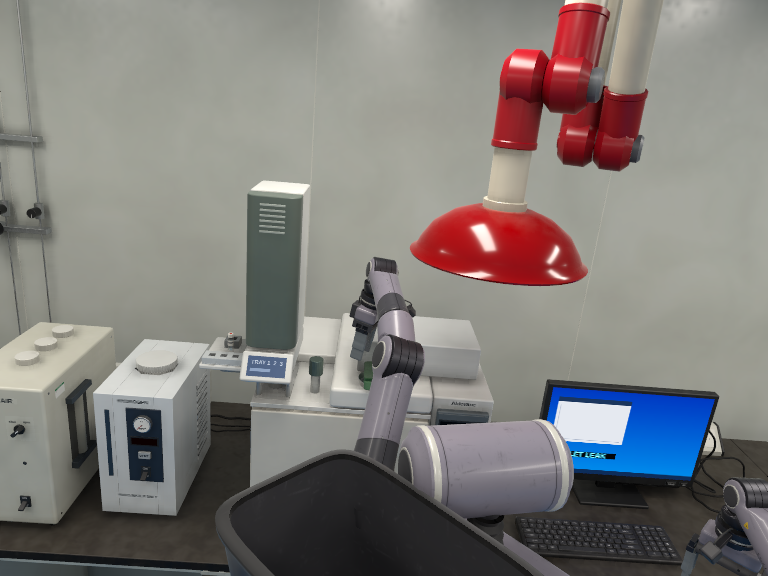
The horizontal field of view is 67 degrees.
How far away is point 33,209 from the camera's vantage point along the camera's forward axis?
2.187 meters

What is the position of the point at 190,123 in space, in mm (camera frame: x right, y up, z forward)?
(-723, 614, 2169)

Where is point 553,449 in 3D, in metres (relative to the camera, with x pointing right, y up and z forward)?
(0.241, -0.230, 0.825)

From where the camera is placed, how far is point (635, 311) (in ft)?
7.942

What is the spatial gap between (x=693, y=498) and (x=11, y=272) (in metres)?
2.659

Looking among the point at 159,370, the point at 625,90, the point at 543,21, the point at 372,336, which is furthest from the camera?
the point at 543,21

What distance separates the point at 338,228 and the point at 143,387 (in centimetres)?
103.1

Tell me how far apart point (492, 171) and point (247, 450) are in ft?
4.187

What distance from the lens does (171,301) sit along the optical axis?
2.393 meters

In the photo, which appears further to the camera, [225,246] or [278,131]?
[225,246]

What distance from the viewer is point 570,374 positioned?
251.2 cm

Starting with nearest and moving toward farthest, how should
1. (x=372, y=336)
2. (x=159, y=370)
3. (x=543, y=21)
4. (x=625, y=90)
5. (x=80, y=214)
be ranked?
(x=625, y=90) → (x=372, y=336) → (x=159, y=370) → (x=543, y=21) → (x=80, y=214)

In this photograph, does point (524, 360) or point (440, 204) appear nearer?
point (440, 204)

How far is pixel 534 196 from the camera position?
2.265 meters

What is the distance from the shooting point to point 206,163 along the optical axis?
2.216m

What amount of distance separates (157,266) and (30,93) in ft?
2.510

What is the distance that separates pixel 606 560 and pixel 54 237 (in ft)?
7.388

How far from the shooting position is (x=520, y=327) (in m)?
2.440

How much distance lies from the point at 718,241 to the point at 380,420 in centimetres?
190.6

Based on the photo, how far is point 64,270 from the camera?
234.7 cm

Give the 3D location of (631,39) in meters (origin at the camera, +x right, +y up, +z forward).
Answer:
(0.492, 0.494, 1.155)

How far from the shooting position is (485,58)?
2.103m

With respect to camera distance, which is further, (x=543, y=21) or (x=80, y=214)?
(x=80, y=214)
